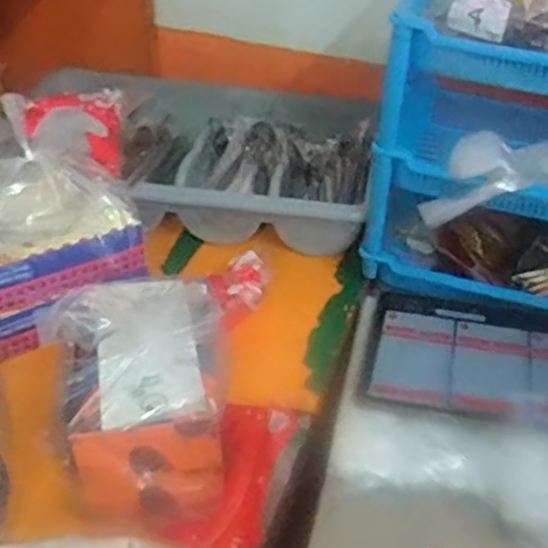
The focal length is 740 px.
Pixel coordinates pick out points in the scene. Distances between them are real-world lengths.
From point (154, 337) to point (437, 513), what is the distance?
0.281 m

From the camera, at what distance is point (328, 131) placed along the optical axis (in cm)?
100.8

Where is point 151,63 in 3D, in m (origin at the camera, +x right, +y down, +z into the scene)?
(-0.170, -0.291, 1.022)

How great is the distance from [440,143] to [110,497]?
0.435 meters

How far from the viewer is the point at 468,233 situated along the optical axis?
85.7cm

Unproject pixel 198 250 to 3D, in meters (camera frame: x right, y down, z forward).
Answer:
(-0.091, -0.029, 0.898)

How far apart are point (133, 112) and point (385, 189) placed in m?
0.405

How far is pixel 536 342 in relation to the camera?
0.747 meters

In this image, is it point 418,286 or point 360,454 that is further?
point 418,286

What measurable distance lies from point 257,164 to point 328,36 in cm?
25.7

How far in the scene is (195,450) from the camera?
581 mm

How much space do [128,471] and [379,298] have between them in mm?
335

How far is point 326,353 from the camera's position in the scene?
761 mm

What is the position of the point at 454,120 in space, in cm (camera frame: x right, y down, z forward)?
(21.2, -18.1, 85.5)

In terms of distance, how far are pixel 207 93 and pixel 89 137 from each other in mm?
189

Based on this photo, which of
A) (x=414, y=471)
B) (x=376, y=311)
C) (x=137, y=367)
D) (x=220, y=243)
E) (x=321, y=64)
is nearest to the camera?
(x=137, y=367)

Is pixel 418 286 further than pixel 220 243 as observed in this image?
No

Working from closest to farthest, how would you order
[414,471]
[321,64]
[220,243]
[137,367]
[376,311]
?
[137,367], [414,471], [376,311], [220,243], [321,64]

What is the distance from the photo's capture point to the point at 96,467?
1.926 ft

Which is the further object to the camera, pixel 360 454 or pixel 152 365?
pixel 360 454

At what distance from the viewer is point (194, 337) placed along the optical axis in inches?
24.45

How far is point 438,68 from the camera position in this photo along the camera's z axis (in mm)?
670

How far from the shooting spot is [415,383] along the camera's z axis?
71.3 centimetres
